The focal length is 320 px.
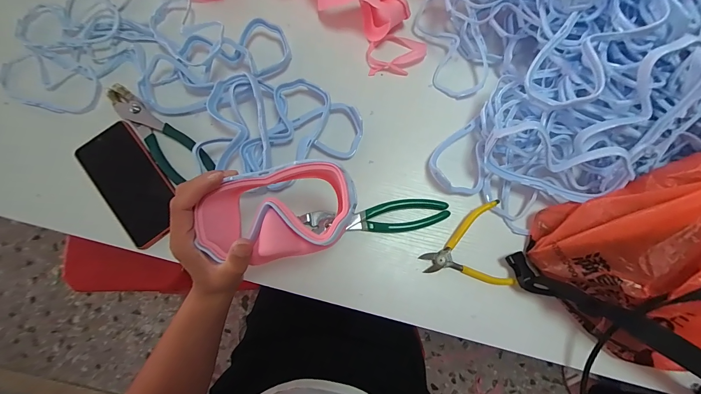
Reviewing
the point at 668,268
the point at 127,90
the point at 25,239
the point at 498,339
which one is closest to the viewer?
the point at 668,268

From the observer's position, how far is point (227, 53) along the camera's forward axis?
0.429 metres

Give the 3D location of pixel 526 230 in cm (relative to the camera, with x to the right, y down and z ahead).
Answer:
(22.6, 4.3, 41.6)

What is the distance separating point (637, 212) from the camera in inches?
12.95

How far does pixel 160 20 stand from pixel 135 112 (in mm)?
146

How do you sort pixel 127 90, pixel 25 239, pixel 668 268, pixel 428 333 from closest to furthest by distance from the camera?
pixel 668 268, pixel 127 90, pixel 428 333, pixel 25 239

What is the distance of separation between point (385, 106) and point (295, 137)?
0.130 metres

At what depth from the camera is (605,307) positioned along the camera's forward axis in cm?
33.6

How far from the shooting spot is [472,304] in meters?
0.399

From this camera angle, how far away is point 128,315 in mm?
1167

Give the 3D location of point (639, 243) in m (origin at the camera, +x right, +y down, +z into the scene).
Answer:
(0.296, 0.047, 0.332)

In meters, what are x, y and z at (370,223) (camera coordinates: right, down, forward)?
(0.025, 0.034, 0.413)

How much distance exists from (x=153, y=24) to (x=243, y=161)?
24.2 cm

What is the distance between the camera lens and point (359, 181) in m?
0.437

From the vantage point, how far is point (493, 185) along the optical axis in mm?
425

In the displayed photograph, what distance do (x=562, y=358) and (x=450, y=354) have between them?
81.6 centimetres

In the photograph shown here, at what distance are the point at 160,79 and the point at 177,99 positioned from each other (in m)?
0.035

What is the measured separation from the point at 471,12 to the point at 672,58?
0.758 ft

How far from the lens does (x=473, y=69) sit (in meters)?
0.458

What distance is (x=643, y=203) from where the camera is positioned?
330 mm

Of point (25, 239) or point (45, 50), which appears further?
point (25, 239)

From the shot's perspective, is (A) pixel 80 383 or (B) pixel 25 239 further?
(B) pixel 25 239

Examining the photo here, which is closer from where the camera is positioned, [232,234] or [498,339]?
[232,234]
